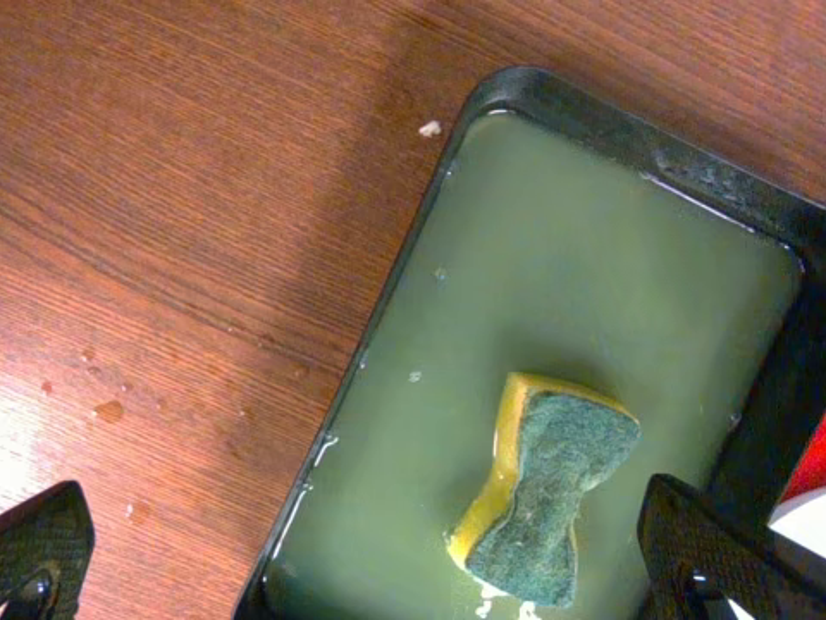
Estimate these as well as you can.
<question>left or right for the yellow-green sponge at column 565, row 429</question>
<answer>right</answer>
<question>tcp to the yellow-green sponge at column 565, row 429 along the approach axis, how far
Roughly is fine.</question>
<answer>about 12 centimeters</answer>
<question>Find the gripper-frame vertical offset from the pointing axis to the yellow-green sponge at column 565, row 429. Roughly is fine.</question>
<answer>8 centimeters down</answer>
